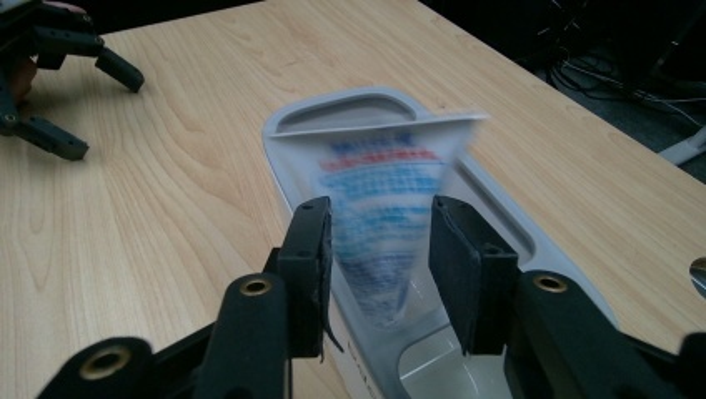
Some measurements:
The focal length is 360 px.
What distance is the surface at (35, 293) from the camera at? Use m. 0.22 m.
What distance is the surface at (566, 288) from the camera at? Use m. 0.07 m.
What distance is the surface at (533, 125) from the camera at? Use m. 0.35 m.
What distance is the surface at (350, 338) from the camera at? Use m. 0.11 m.
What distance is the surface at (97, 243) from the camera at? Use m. 0.25 m.
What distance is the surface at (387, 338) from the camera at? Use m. 0.10 m.
